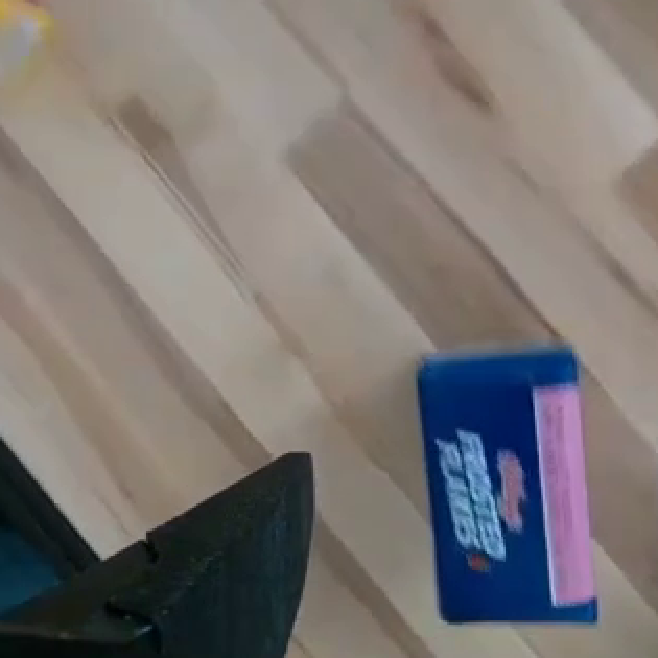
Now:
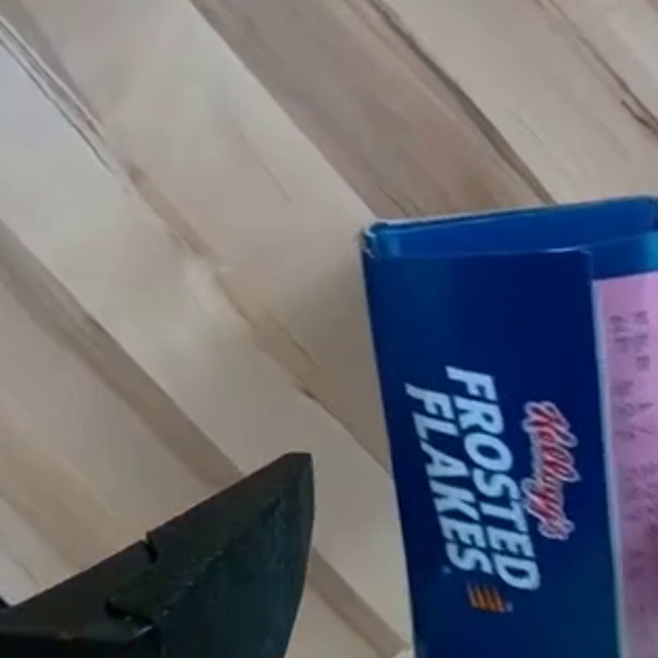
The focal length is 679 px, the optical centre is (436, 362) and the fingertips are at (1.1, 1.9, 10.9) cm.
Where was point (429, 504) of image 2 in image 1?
[446, 505]
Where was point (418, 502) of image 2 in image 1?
[441, 504]
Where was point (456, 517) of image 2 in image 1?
[461, 513]
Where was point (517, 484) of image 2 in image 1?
[494, 497]
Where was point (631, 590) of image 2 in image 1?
[557, 562]
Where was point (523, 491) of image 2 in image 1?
[497, 502]
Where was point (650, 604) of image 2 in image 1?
[568, 571]
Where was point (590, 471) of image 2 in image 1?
[532, 492]
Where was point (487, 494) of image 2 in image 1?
[477, 501]
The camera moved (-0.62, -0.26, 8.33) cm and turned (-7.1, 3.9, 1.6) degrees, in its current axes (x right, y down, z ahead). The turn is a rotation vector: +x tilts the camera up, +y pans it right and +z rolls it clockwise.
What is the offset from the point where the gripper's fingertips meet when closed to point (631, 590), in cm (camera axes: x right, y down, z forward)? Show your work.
Match in image 1: (557, 562)
Lens distortion: small
Without the rotation = (557, 562) rotated by (7.1, -3.9, -1.6) degrees = (511, 469)
Parallax in y = 469 - 590 = -121 px
Pixels from centre = 469 - 362 = 107 px
Depth = (focal length · move down - pixels from centre · move ahead) / parallax = (679 · (-0.26) - 107 · 8.33) / (-121) = (-176.54 - 891.31) / (-121) = -1067.85 / (-121) = 8.8 cm
Right of the camera = (x - centre x) · depth / focal length = (631 - 436) · 8.8 / 679 = 2.5 cm
Down from the camera = (y - centre y) · depth / focal length = (590 - 362) · 8.8 / 679 = 3.0 cm
From the fingertips = (right, down, depth) - fingertips = (2.5, 3.0, 8.8) - (1.1, 1.9, 10.9) = (1.4, 1.1, -2.1) cm
Would the fingertips close on that exact spot? yes
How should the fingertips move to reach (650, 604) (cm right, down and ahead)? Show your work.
Match in image 1: (568, 571)
Lens distortion: small
Without the rotation = (568, 571) rotated by (7.1, -3.9, -1.6) degrees = (522, 477)
Parallax in x = 522 - 650 = -128 px
Pixels from centre = 522 - 436 = 86 px
Depth = (focal length · move right - pixels from centre · move ahead) / parallax = (679 · (-0.62) - 86 · 8.33) / (-128) = (-420.98 - 716.38) / (-128) = -1137.36 / (-128) = 8.9 cm
Right of the camera = (x - centre x) · depth / focal length = (650 - 436) · 8.9 / 679 = 2.8 cm
Down from the camera = (y - centre y) · depth / focal length = (604 - 362) · 8.9 / 679 = 3.2 cm
From the fingertips = (right, down, depth) - fingertips = (2.8, 3.2, 8.9) - (1.1, 1.9, 10.9) = (1.7, 1.3, -2.0) cm
Would the fingertips close on that exact spot? yes
